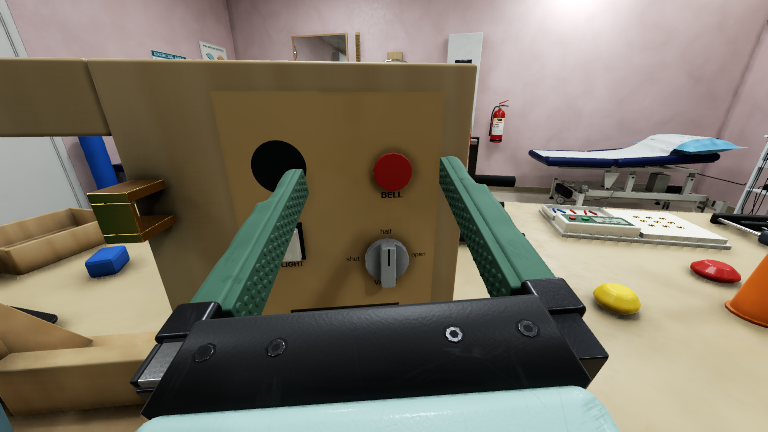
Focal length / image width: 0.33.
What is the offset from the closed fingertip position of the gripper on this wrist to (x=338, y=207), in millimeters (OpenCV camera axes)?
(-32, 17, 65)

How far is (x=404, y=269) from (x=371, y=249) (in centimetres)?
3.7

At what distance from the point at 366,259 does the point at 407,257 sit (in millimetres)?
37

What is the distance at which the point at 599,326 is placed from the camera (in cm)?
41.5

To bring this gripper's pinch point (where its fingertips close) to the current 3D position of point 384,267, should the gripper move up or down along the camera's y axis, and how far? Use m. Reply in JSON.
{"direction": "down", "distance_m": 0.069}

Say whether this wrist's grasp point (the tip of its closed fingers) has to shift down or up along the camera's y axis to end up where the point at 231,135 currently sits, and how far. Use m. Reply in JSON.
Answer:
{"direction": "up", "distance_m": 0.035}

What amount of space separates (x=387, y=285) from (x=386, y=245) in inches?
1.46

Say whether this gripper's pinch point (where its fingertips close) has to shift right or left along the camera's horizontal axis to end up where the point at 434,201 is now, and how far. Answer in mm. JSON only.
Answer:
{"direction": "right", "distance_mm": 51}

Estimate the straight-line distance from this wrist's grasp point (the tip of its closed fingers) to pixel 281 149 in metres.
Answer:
0.089

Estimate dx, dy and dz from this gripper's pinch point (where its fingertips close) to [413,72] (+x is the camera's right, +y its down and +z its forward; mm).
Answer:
(29, -82, 35)

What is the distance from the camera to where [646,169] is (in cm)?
273.6

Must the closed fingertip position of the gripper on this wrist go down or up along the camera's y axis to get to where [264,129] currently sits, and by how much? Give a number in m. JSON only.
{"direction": "up", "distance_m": 0.040}

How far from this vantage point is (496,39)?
3.286 meters

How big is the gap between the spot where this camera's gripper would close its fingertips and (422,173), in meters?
0.074

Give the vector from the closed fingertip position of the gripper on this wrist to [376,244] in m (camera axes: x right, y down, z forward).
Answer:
(0.000, 0.050, 0.073)

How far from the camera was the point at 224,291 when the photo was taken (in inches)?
3.30

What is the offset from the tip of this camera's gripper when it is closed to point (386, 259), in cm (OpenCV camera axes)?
(0.9, 6.1, 6.4)

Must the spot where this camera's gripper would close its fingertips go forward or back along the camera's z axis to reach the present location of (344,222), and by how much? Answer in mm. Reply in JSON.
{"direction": "forward", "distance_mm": 70}

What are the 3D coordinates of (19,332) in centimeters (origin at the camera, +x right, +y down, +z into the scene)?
(-38.6, 12.3, 28.8)

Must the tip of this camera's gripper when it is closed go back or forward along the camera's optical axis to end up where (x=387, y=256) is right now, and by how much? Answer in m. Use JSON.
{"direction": "forward", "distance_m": 0.063}
